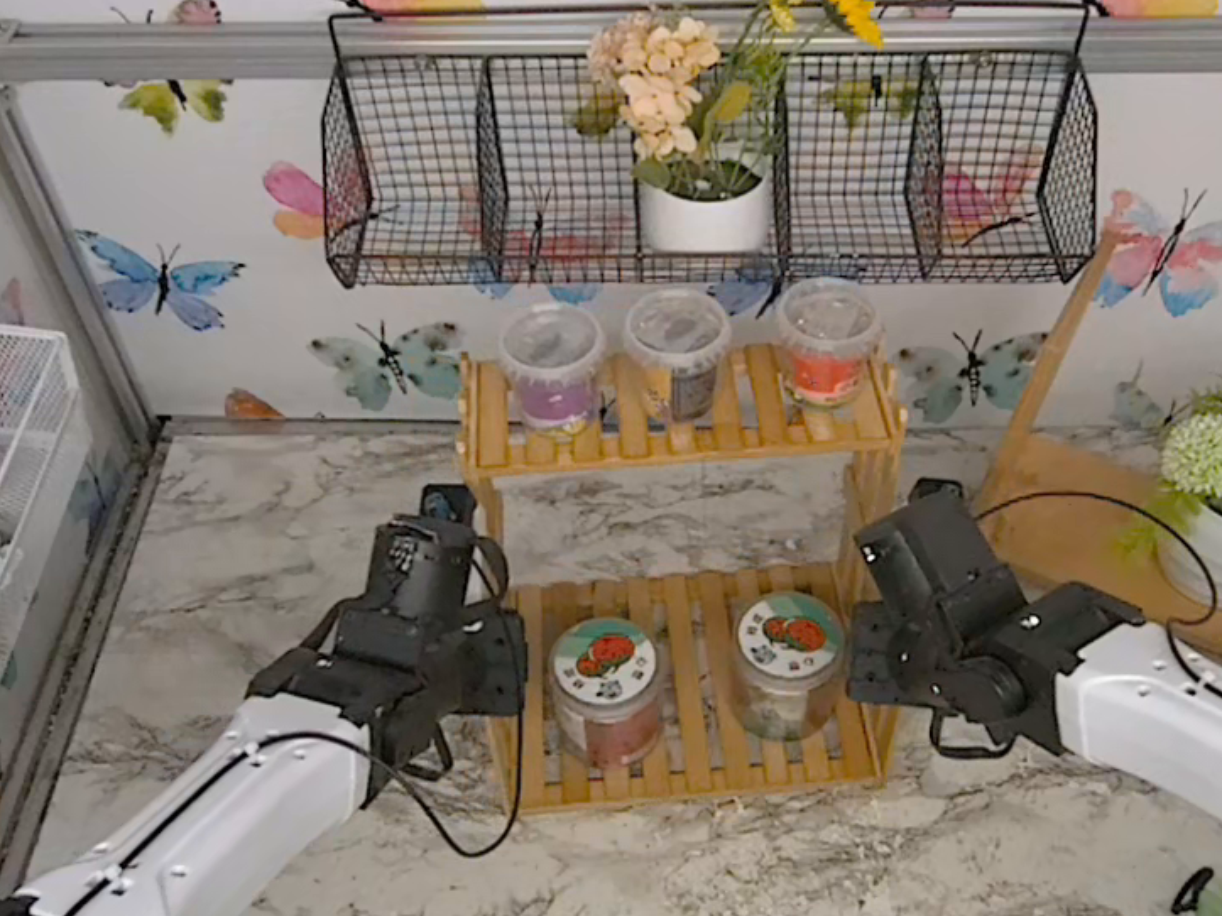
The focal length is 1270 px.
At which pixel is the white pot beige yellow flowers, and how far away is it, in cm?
(695, 97), 83.8 cm
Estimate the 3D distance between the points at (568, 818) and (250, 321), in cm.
56.4
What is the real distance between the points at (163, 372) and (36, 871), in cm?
49.4
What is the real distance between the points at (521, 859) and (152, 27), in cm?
68.4
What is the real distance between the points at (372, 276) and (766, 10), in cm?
35.0
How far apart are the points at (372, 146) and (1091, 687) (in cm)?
70.4
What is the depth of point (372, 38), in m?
0.95
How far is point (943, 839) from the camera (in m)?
0.96
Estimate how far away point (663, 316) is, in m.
0.83
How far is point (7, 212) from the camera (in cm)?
103.4
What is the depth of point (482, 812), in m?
0.97
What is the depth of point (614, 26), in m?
0.90
